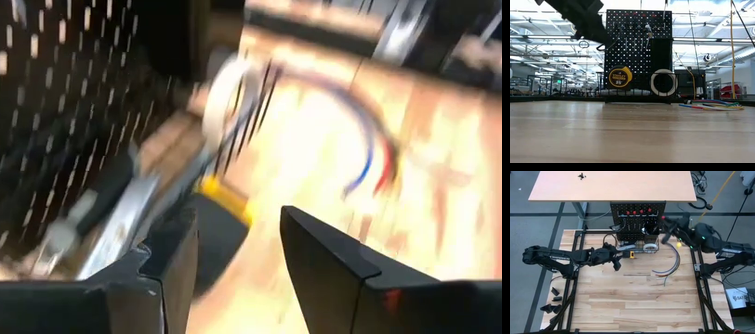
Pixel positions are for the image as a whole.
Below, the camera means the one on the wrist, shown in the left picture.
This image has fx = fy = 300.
fingers to the utility knife at <115, 218> forward along the gripper's pointing direction: 143 millimetres
the utility knife at <115, 218> horizontal offset from tool tip: 99 millimetres to the left
